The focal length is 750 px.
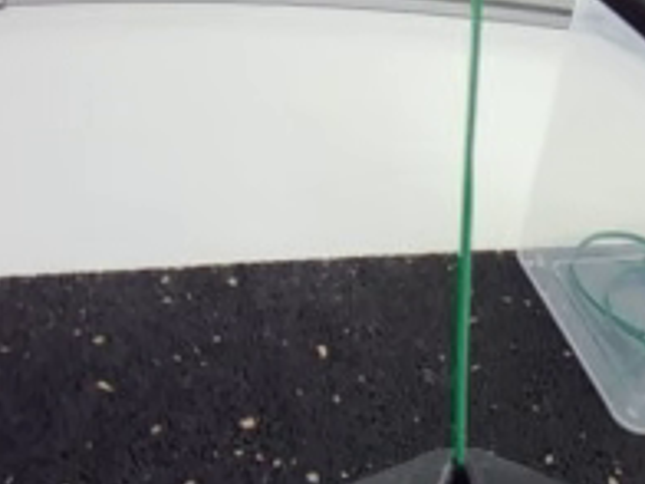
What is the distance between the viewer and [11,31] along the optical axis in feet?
1.81

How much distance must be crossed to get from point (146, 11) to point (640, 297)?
45.7cm

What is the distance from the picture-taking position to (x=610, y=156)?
310mm

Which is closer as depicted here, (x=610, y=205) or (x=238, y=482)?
(x=238, y=482)

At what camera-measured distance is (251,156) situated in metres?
0.47

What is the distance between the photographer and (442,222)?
0.45 metres

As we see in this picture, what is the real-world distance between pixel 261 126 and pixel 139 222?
129 millimetres

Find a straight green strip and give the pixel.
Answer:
(462, 340)

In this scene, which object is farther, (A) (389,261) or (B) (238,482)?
(A) (389,261)

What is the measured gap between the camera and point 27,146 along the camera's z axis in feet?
1.45

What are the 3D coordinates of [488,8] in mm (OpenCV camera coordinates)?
(159, -234, 706)

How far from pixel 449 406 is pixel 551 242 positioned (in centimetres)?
11.0

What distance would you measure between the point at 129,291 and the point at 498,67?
41.3cm

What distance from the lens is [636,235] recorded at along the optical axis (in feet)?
0.99

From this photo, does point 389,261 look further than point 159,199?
No

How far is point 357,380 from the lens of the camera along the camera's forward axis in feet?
1.08

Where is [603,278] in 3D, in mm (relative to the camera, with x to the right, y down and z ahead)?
(137, 17, 348)

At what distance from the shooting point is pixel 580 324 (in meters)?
0.36
